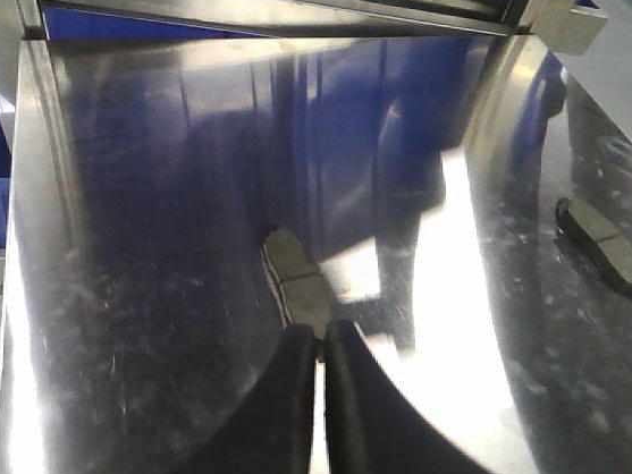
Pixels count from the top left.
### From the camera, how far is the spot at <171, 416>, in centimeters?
34.2 centimeters

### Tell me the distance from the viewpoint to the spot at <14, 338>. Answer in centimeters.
35.6 centimeters

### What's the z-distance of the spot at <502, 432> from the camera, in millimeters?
372 millimeters

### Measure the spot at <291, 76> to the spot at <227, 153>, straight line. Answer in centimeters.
14.0 centimeters

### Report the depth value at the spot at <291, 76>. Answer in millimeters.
585 millimeters

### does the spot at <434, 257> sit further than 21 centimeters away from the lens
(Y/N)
Y

